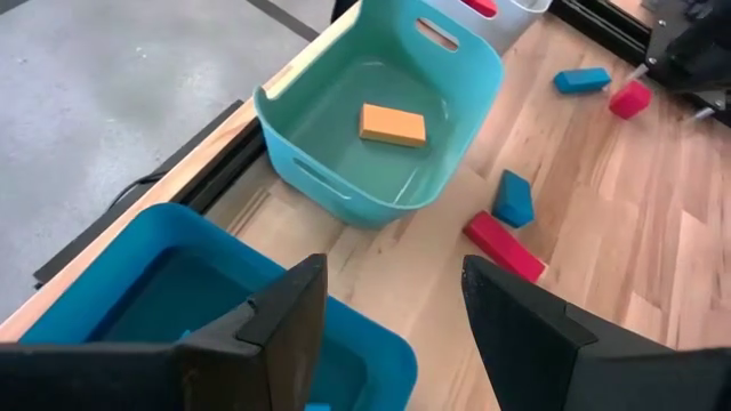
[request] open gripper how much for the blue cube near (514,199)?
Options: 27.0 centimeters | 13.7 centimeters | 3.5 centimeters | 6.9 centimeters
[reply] 3.5 centimeters
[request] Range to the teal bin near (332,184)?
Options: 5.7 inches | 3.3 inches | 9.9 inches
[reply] 9.9 inches
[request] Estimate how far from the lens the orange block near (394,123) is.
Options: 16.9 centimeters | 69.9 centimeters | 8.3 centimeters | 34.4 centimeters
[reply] 34.4 centimeters
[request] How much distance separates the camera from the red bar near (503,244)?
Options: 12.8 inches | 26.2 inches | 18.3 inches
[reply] 12.8 inches
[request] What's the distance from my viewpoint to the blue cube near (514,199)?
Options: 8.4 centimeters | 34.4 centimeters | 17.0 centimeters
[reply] 34.4 centimeters
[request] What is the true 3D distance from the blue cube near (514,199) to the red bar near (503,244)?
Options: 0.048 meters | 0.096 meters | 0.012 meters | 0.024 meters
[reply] 0.048 meters
